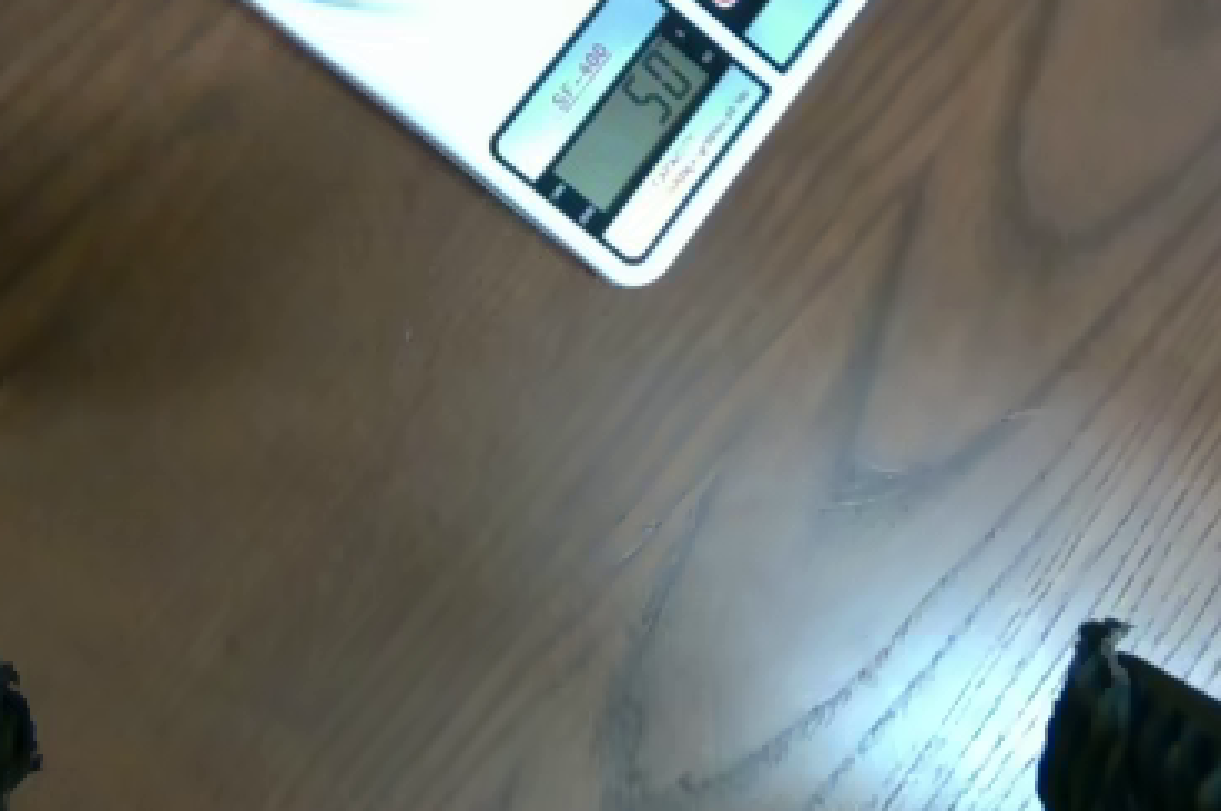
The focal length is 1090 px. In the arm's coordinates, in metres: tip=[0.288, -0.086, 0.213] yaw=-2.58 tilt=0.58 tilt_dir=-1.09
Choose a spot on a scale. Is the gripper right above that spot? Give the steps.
Scale: pixel (590, 11)
Where the gripper would land: (499, 540)
Error right in the image ~ 0.022 m
Error up in the image ~ 0.150 m
Image right, in the arm's axes = (cos(yaw), sin(yaw)) = (cos(-2.58), sin(-2.58)) = (-0.846, -0.533)
Image up, in the arm's axes = (-sin(yaw), cos(yaw)) = (0.533, -0.846)
Move = error right * image right + error up * image up = 0.022 * (-0.846, -0.533) + 0.150 * (0.533, -0.846) = (0.061, -0.139) m
Target = tip + move = (0.288, -0.086) + (0.061, -0.139) = (0.349, -0.225) m
Distance to move = sqrt(0.061**2 + (-0.139)**2) = 0.152 m
Lined up (within 0.02 m)? 0.152 >= 0.02, so no
